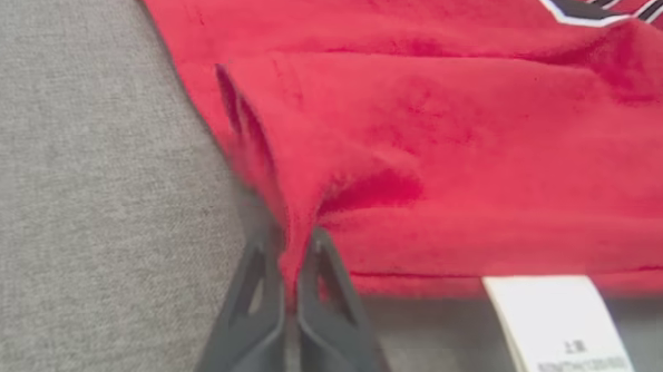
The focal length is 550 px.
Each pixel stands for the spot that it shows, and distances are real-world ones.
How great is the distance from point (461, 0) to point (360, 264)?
0.13 metres

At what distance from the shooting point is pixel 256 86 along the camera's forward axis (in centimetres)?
14.0

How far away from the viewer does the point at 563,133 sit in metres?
0.17

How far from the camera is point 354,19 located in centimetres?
20.1

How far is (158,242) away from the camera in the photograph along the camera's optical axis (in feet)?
0.44

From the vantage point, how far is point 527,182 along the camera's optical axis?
0.517 feet

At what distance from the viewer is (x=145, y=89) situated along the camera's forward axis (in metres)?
0.17

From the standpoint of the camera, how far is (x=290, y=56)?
0.16m

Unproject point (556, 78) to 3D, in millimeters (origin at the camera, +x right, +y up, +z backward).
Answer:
(73, 35, -181)

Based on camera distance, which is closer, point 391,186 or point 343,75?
point 391,186

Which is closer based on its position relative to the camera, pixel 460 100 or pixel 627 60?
pixel 460 100

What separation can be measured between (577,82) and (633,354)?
0.09 metres

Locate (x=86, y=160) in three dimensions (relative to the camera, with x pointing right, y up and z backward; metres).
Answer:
(-0.067, 0.007, -0.147)

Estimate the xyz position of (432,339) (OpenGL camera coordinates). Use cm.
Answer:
(2.4, -3.6, -13.3)

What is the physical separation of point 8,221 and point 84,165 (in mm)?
24

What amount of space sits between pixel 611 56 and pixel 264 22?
123 millimetres

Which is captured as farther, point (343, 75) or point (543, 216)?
point (343, 75)

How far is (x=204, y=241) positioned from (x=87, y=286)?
0.03m

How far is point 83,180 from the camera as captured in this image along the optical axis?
5.61 inches

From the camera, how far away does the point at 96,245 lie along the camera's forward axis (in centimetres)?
13.1

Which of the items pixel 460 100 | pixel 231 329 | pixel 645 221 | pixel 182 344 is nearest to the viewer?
pixel 231 329

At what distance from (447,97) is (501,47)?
47 millimetres

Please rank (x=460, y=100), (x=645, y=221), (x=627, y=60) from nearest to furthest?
(x=645, y=221), (x=460, y=100), (x=627, y=60)
